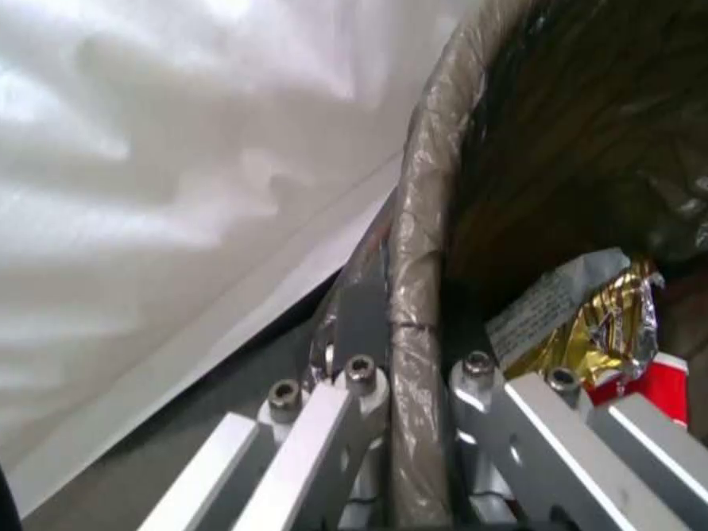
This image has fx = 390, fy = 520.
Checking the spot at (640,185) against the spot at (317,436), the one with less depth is the spot at (317,436).
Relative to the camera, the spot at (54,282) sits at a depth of 21.7 cm.
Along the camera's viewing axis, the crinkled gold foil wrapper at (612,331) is 23.1 cm out.
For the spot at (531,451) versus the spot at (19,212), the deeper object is the spot at (19,212).
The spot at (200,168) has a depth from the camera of 22.8 cm.
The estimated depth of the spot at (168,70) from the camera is 20.0 cm.
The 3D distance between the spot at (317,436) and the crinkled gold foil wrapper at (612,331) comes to 22.3 cm.
